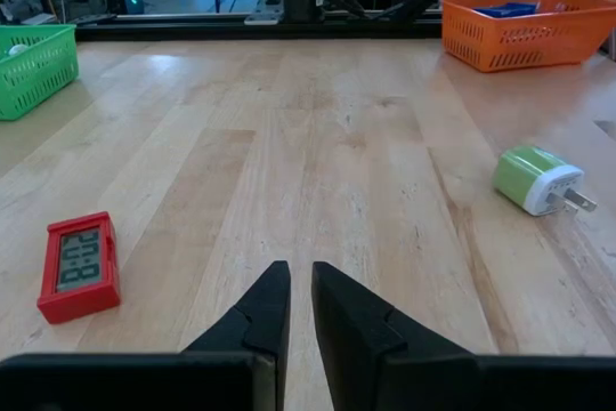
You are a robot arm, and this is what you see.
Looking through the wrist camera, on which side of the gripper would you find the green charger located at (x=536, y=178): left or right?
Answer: Right
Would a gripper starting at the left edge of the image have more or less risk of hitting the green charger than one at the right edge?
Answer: Less
